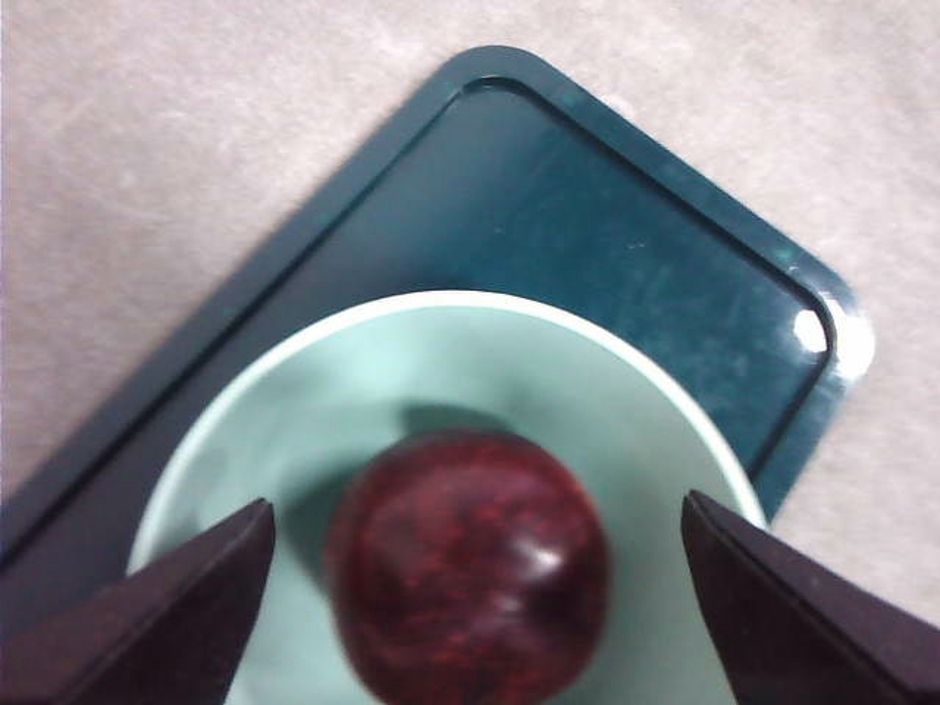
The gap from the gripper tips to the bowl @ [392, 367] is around 49 millimeters.
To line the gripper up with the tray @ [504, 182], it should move 6 millimeters right and 48 millimeters up.
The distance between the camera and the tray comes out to 212 millimeters.
